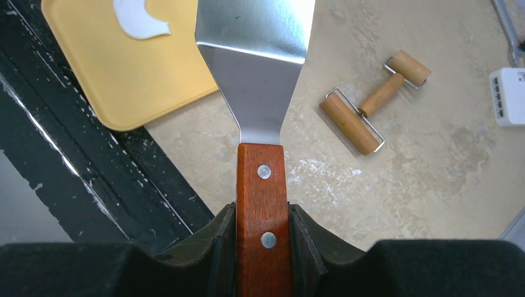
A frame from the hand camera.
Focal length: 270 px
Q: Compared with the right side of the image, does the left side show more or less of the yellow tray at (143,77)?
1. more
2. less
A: 1
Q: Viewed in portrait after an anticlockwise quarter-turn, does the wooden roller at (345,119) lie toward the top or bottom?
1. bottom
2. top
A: 2
